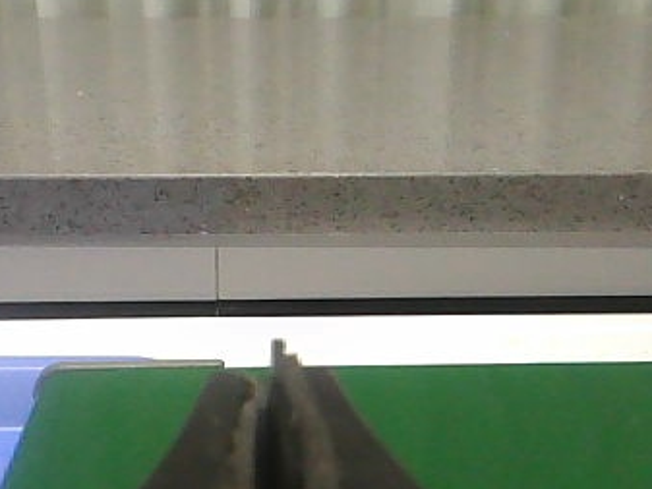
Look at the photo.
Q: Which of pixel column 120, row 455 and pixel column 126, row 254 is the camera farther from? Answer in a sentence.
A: When pixel column 120, row 455 and pixel column 126, row 254 are compared by camera distance, the farther is pixel column 126, row 254.
